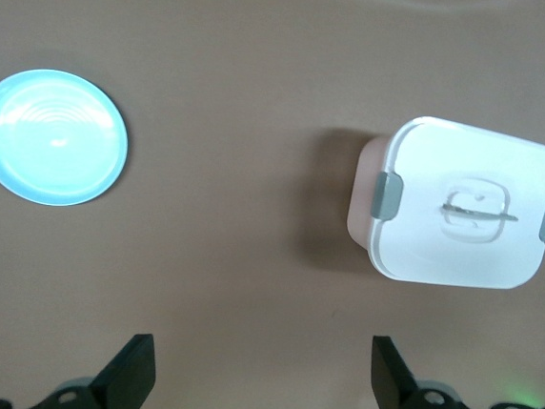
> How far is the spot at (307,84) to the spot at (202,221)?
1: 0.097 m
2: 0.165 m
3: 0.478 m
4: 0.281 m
4: 0.281 m
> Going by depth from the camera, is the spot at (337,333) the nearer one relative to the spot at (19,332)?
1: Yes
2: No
2: No
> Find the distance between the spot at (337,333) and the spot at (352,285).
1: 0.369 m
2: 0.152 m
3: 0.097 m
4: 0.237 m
3: 0.097 m
